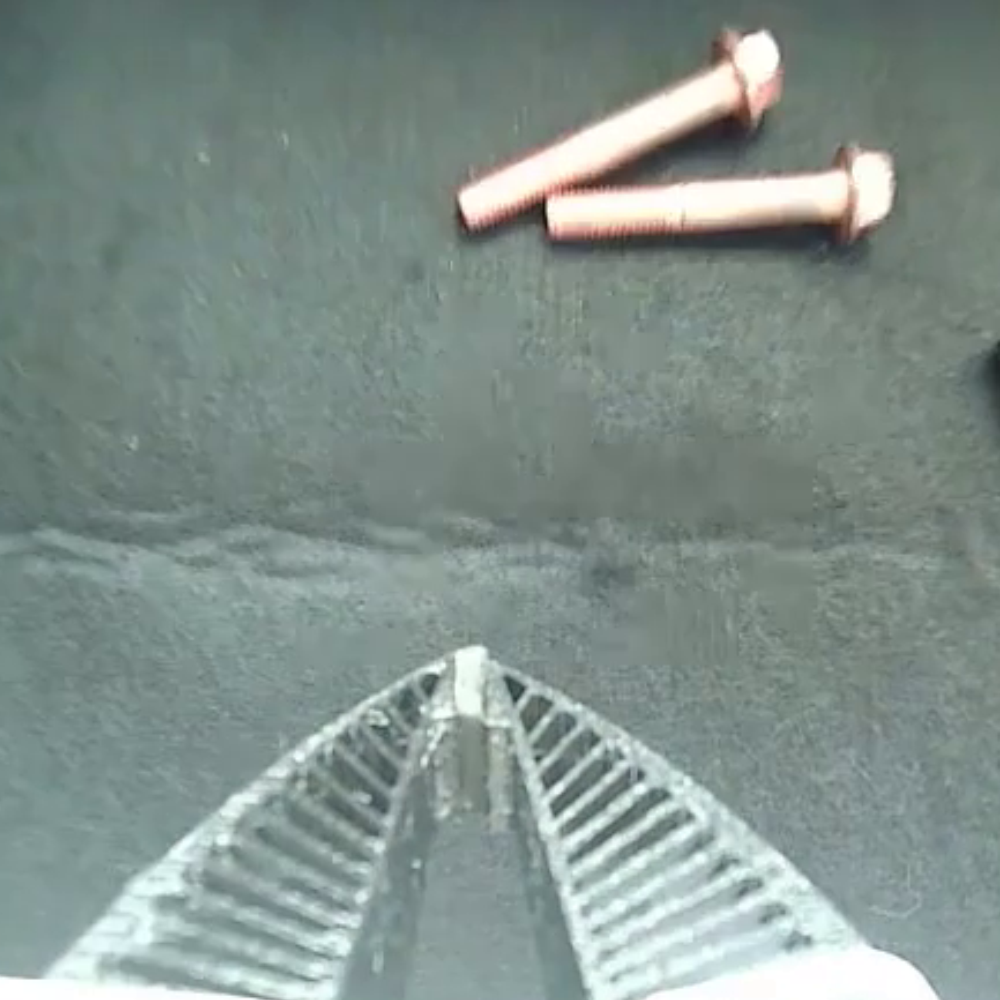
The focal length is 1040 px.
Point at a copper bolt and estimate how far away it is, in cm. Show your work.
Position in the image: (742, 81)
Edges: (494, 223), (778, 56)
Apparent size = sqrt((778 - 494)^2 + (223 - 56)^2) = 329 px
Physical size: about 6.8 cm
Distance from the camera = focal length * physical size / apparent size = 1040 * 6.8 / 329 = 21.5 cm
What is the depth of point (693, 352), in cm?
22.6
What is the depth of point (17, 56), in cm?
21.7
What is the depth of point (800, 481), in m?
0.23
